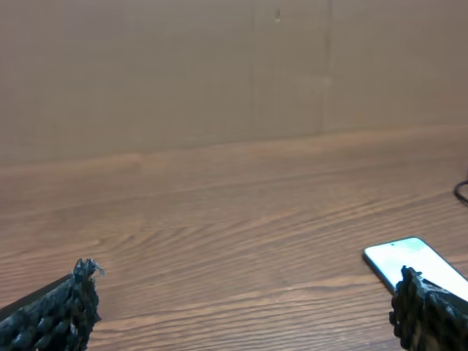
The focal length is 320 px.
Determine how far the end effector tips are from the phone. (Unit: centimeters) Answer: roughly 30.9 cm
